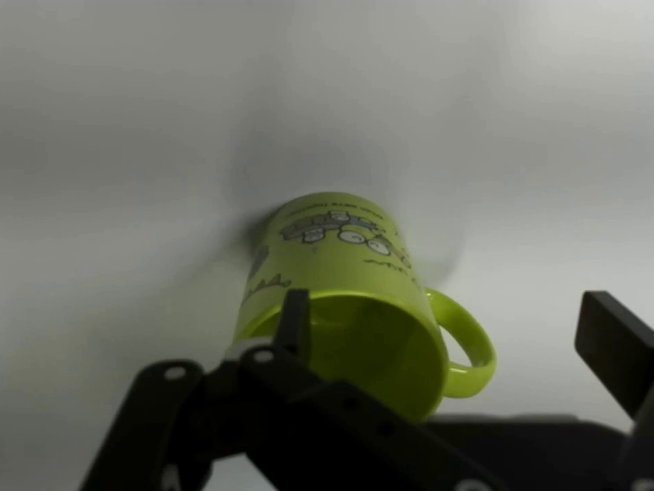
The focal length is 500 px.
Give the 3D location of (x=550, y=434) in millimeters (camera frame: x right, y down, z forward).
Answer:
(41, 35, 90)

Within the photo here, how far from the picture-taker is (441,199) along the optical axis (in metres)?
0.260

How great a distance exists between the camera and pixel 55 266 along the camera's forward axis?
27.5 cm

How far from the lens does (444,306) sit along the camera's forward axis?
0.839 feet

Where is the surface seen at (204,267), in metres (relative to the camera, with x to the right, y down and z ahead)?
(-0.067, 0.012, 0.277)

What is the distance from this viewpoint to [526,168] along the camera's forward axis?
0.252 m

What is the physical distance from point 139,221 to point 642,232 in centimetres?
27.3

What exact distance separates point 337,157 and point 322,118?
21 millimetres

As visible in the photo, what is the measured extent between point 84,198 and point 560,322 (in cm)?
27.7

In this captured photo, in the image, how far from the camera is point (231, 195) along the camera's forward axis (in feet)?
0.844

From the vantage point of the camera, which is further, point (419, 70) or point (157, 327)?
point (157, 327)

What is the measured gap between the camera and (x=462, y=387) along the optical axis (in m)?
0.218

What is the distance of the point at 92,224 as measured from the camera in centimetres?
26.3

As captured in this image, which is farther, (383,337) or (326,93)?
(383,337)

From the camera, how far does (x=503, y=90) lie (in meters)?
0.234

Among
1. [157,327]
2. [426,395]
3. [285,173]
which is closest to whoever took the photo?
[426,395]

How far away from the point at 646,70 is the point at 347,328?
0.197 meters

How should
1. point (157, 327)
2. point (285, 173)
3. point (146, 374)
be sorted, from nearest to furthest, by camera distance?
point (146, 374) → point (285, 173) → point (157, 327)

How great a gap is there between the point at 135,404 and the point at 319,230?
12.7cm

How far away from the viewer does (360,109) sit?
0.779 ft

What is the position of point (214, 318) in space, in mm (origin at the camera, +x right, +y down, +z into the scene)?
(-65, 42, 293)

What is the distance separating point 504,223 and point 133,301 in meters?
0.210

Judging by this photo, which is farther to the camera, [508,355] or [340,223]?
[508,355]
